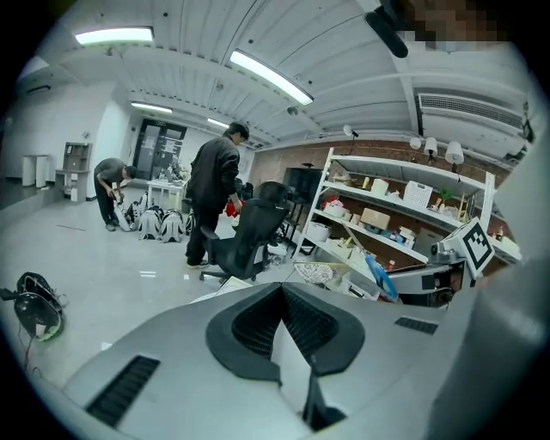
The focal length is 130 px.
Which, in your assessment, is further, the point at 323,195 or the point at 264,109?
the point at 264,109

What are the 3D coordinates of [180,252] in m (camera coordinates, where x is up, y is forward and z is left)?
(-0.439, 1.486, 1.302)

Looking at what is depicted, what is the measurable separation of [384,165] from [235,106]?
10.934ft

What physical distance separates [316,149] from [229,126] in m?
2.296

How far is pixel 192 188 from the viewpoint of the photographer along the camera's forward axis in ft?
3.476

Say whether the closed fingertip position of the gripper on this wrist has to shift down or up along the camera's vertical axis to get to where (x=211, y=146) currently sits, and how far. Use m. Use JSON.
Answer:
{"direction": "up", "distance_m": 0.691}

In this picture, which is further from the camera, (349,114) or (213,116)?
(213,116)

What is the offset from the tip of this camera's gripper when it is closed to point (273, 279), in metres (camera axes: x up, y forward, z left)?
(-0.737, 1.507, 0.064)

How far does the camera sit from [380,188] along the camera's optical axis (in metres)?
1.225

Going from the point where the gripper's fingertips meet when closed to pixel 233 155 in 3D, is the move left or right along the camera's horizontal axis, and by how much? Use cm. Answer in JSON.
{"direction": "left", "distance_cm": 37.3}

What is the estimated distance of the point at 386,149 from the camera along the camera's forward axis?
1.585m

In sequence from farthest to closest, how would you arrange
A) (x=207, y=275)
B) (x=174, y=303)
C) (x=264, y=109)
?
(x=264, y=109)
(x=207, y=275)
(x=174, y=303)

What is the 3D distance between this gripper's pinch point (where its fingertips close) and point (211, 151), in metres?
1.207

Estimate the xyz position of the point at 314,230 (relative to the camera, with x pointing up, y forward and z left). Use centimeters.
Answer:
(-15.9, 181.0, -52.7)

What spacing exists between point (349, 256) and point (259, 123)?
12.376ft

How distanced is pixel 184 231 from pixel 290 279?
5.679 feet

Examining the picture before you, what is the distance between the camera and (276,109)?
2.330 meters

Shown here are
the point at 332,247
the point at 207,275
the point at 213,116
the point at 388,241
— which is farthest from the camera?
the point at 213,116

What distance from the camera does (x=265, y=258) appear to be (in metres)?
1.149

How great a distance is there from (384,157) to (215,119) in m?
3.909

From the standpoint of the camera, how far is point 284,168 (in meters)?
3.599

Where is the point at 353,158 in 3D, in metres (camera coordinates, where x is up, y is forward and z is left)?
(0.794, 1.460, -0.980)

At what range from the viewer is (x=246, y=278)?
0.994 metres

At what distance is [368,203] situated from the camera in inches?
70.04

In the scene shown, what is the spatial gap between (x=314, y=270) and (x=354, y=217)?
0.801 meters

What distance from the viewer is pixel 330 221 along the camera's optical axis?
218.9 cm

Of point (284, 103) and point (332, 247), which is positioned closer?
point (332, 247)
